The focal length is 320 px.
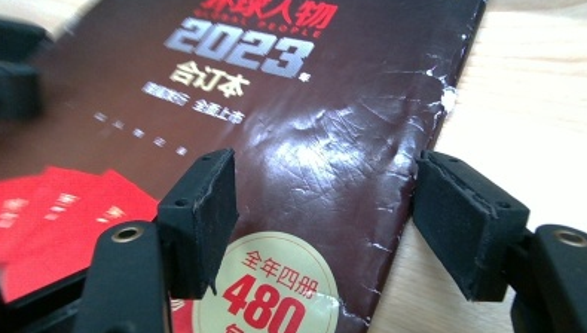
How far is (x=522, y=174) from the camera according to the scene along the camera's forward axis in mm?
106

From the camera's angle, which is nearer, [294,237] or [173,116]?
[294,237]

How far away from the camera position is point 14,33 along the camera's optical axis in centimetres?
17.3

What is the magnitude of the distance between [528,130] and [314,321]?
0.099 m

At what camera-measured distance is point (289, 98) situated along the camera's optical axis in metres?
0.138

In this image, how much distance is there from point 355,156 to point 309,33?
72 millimetres

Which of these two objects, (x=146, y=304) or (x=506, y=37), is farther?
(x=506, y=37)

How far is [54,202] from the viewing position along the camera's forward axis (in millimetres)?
134

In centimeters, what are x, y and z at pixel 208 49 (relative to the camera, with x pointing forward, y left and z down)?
(16.3, 4.3, -5.9)

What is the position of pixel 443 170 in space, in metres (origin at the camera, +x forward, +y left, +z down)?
(0.082, -0.038, 0.001)

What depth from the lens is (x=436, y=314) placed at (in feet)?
0.305

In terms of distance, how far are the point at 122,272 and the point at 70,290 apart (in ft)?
0.059

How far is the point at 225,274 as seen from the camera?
10.7 centimetres

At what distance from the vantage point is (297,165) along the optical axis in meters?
0.122

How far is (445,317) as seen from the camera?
0.092 metres

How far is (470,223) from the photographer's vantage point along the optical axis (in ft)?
0.225

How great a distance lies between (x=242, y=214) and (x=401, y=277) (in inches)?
2.24

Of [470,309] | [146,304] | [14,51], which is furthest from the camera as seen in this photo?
[14,51]

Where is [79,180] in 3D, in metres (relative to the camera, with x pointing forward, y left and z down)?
(0.138, 0.091, 0.006)

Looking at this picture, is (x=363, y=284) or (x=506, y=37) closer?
(x=363, y=284)

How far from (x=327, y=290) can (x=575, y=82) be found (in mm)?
119

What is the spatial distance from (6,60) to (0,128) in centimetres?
4.1

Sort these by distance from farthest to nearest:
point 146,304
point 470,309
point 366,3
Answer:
point 366,3, point 470,309, point 146,304
